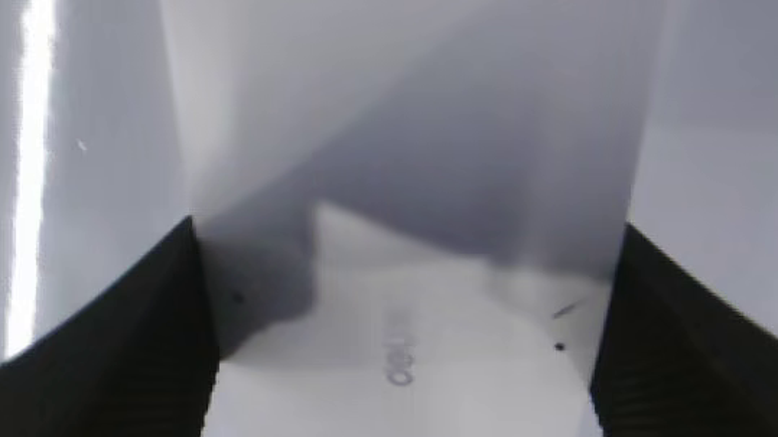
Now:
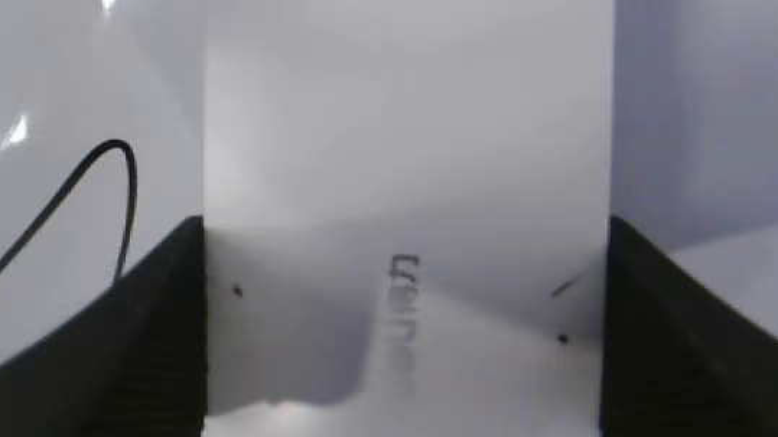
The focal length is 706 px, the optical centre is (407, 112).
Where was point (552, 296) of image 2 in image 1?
moved
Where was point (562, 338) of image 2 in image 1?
moved
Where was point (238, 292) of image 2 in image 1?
moved
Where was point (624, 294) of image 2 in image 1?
on the gripper
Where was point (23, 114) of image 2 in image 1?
out of view
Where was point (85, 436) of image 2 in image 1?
on the gripper
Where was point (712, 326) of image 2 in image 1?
on the gripper
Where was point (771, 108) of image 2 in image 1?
out of view
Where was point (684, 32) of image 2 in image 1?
out of view
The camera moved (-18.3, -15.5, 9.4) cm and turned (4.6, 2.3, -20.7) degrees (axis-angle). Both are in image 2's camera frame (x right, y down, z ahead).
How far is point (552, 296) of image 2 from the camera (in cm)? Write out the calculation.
In image 1: it moved, so can't triangulate
Depth ~ 10.4 cm
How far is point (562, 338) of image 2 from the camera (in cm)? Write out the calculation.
In image 1: it moved, so can't triangulate
Depth ~ 10.6 cm
